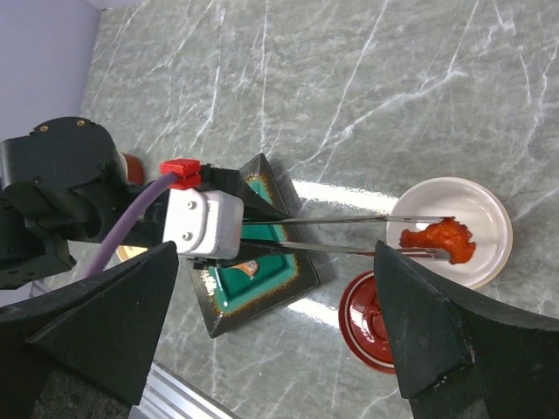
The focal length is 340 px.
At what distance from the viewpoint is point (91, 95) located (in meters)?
0.838

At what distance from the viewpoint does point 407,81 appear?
0.426 meters

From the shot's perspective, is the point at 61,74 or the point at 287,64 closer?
the point at 287,64

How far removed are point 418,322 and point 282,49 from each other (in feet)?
1.718

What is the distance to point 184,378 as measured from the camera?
565mm

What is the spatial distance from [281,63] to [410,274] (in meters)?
0.498

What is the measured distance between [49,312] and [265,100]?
50.8 centimetres

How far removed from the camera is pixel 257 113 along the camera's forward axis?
0.548m

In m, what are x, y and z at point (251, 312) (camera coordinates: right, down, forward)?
(-0.048, 0.146, 0.480)

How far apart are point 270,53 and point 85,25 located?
618 millimetres

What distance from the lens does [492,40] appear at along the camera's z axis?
381 millimetres

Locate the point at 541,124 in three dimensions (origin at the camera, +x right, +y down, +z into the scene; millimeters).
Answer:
(261, -85, 348)

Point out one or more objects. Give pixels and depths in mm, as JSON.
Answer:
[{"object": "lunch box", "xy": [234, 281], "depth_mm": 519}]

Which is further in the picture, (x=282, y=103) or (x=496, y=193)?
(x=282, y=103)

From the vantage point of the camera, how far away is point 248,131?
55.4 cm

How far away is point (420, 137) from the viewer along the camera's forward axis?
1.345ft

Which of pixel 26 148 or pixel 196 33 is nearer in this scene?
pixel 26 148

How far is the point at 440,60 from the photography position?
408 mm
